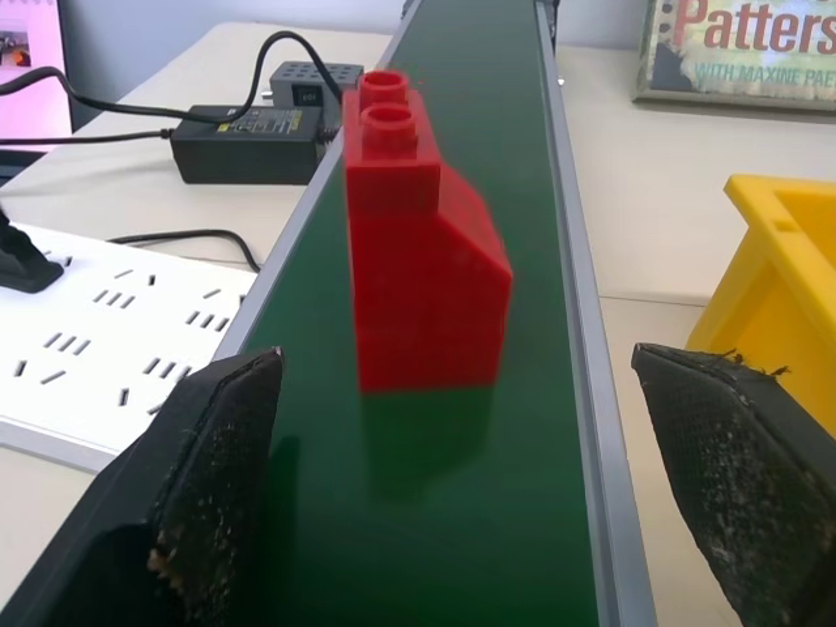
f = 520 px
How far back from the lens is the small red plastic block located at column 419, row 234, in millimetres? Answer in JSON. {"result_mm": 96}
